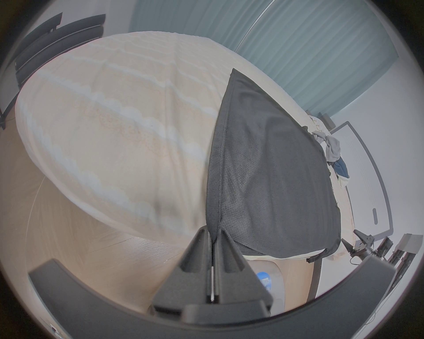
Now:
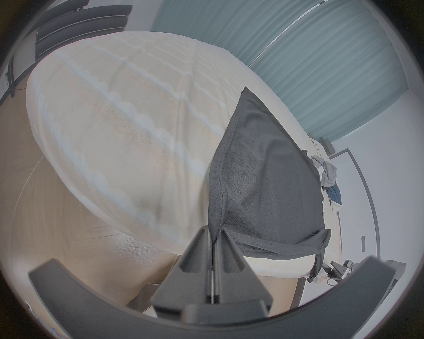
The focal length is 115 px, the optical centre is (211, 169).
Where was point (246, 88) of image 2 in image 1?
[234, 69]
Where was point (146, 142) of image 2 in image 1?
[134, 132]
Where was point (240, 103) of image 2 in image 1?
[230, 84]
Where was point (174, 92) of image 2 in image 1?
[159, 81]
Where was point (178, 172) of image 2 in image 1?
[173, 158]
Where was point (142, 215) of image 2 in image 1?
[140, 210]
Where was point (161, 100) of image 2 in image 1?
[146, 91]
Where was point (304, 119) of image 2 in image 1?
[299, 96]
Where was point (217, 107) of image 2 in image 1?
[206, 90]
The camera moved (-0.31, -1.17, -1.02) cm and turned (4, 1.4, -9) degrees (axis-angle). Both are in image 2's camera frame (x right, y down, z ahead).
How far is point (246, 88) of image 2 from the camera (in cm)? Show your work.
Same point in image 1: (234, 69)
Lens distortion: too large to triangulate
Depth by eye ~ 31.2 cm
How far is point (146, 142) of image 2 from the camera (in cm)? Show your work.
Same point in image 1: (134, 132)
Lens distortion: too large to triangulate
Depth by eye ~ 10.3 cm
